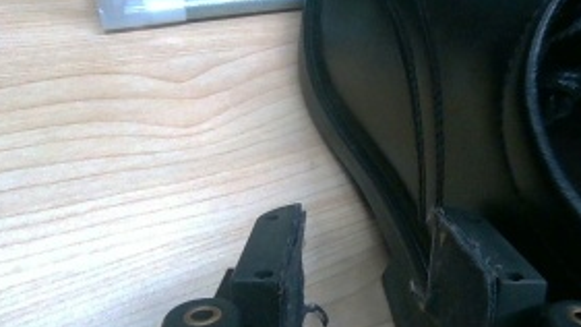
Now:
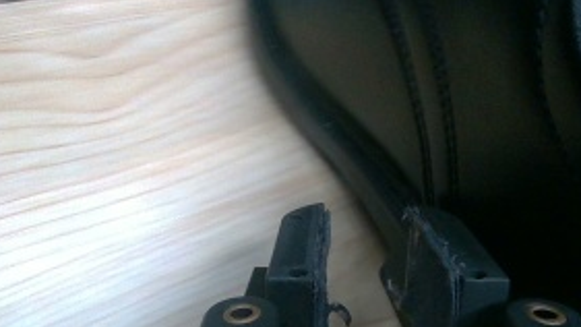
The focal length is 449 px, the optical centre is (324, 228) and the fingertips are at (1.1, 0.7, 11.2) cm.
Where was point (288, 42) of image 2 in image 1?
[332, 76]
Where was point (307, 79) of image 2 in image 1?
[340, 108]
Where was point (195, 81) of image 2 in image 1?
[264, 107]
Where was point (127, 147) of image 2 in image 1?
[206, 158]
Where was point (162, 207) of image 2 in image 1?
[224, 212]
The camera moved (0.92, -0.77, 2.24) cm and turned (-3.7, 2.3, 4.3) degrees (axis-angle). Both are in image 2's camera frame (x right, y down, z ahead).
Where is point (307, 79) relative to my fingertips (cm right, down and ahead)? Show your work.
Same point in image 1: (340, 108)
Lens distortion: small
Without the rotation = (340, 108) rotated by (3.7, -2.3, -4.3) degrees = (312, 76)
Parallax in x = 312 - 307 = 5 px, too small to triangulate
Estimated depth ≈ 14.4 cm
Right of the camera = (x - centre x) · depth / focal length = (307 - 324) · 14.4 / 449 = -0.5 cm
Down from the camera = (y - centre y) · depth / focal length = (79 - 228) · 14.4 / 449 = -4.8 cm
From the fingertips = (right, down, depth) - fingertips = (-0.5, -4.8, 14.4) - (1.1, 0.7, 11.2) = (-1.6, -5.5, 3.2) cm
Between the fingers? no
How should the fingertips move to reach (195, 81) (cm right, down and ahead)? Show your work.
Same point in image 1: (264, 107)
Lens distortion: small
Without the rotation = (264, 107) rotated by (3.7, -2.3, -4.3) degrees = (234, 80)
Parallax in x = 234 - 195 = 39 px
Pixels from centre = 234 - 324 = -90 px
Depth = (focal length · move right - pixels from centre · move ahead) / parallax = (449 · 0.92 - (-90) · 2.24) / 39 = (413.08 - (-201.6)) / 39 = 614.68 / 39 = 15.8 cm
Right of the camera = (x - centre x) · depth / focal length = (195 - 324) · 15.8 / 449 = -4.5 cm
Down from the camera = (y - centre y) · depth / focal length = (81 - 228) · 15.8 / 449 = -5.2 cm
From the fingertips = (right, down, depth) - fingertips = (-4.5, -5.2, 15.8) - (1.1, 0.7, 11.2) = (-5.6, -5.9, 4.6) cm
Between the fingers? no
